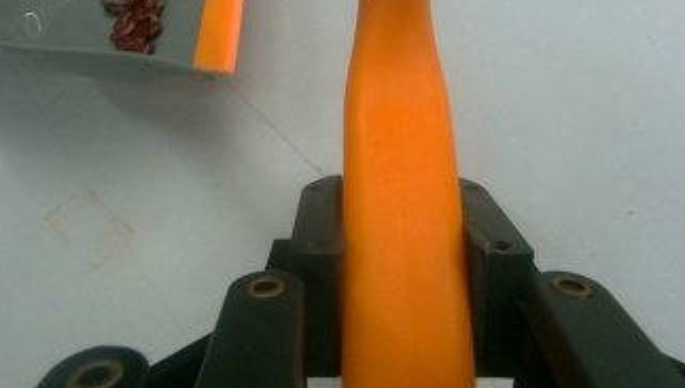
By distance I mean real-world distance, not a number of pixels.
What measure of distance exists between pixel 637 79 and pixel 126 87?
28.7 cm

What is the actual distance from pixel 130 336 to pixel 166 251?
3.9 cm

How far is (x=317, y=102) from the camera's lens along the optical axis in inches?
9.92

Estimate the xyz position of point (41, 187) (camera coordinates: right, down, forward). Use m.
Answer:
(-0.153, -0.003, 0.236)

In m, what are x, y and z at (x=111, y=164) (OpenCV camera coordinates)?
(-0.120, -0.015, 0.240)

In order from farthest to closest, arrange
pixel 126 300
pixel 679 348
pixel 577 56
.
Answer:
pixel 577 56
pixel 126 300
pixel 679 348

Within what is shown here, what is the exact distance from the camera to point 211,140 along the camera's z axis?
244 millimetres

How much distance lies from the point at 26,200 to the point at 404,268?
22.7 centimetres

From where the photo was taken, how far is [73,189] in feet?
0.765

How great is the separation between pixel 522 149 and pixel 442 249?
0.165m

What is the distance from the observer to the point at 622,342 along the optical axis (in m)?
0.058

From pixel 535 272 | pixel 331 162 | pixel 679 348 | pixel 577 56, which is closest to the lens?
pixel 535 272

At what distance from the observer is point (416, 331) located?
0.249 feet

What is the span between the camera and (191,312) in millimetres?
196

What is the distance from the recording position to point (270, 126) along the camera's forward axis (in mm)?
246

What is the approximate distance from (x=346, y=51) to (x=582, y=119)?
0.134m

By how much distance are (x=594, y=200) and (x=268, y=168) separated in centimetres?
15.6

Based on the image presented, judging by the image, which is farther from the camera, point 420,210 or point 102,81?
point 102,81

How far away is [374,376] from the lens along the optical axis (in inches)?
2.91

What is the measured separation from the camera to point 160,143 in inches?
9.65

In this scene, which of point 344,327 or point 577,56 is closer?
point 344,327

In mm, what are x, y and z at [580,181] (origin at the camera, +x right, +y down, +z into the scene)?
(112, -6, 215)

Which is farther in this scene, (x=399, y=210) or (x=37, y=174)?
(x=37, y=174)
